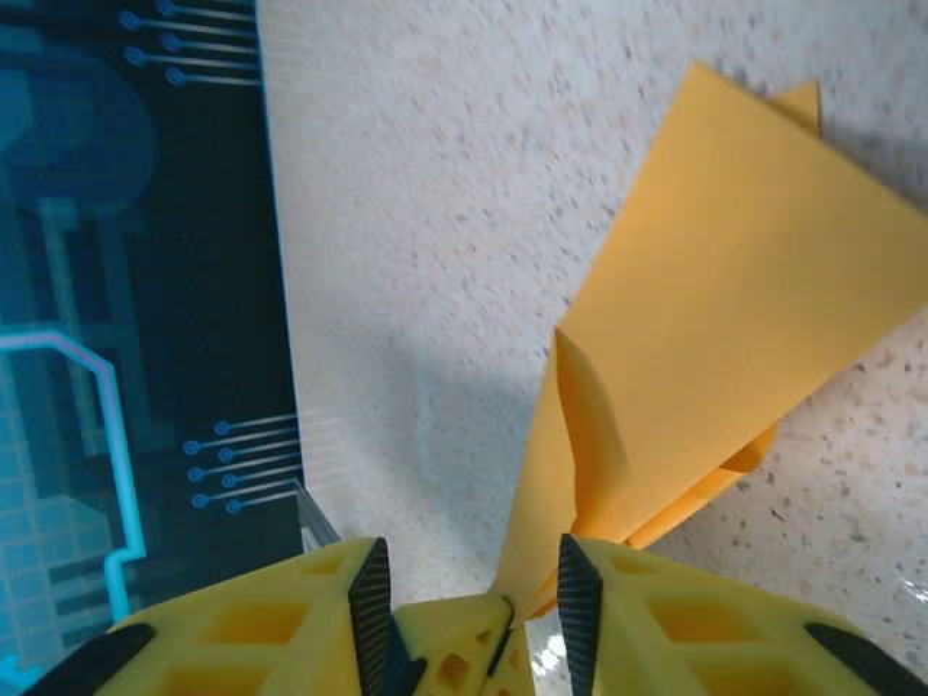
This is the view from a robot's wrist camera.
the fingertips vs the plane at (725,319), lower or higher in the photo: lower
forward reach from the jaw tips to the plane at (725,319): 76 mm
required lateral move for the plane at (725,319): right
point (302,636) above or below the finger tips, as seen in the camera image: below
